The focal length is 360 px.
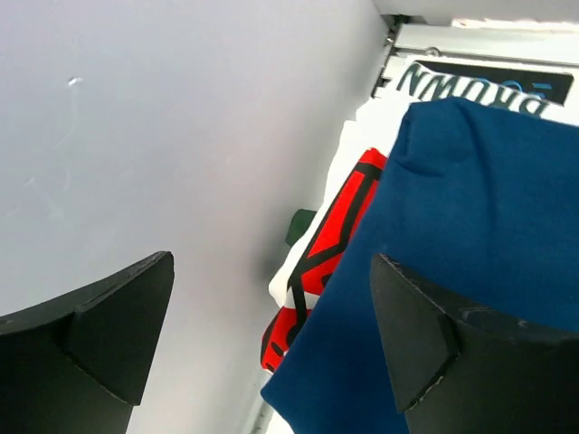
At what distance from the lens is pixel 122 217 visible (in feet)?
0.635

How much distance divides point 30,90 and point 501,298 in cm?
23.4

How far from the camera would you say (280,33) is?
233 millimetres

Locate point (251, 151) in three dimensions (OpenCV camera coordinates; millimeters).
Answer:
(-22, -49, 253)

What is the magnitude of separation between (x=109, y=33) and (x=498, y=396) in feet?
0.614

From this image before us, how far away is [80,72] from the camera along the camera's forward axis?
153 mm

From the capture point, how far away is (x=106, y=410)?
96mm

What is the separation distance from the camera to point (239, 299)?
30.5cm

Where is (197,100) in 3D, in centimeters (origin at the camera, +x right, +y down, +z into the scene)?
(-4.9, -6.9, 20.4)

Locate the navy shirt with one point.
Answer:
(470, 235)

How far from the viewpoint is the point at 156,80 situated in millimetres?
180

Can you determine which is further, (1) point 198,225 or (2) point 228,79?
(1) point 198,225

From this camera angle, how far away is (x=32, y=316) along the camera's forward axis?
0.080 metres

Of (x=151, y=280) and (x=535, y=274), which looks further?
(x=535, y=274)

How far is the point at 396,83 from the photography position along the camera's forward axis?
25.0 cm

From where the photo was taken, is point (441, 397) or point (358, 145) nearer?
point (441, 397)

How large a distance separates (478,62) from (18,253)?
319 millimetres

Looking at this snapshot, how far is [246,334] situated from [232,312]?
0.041 m
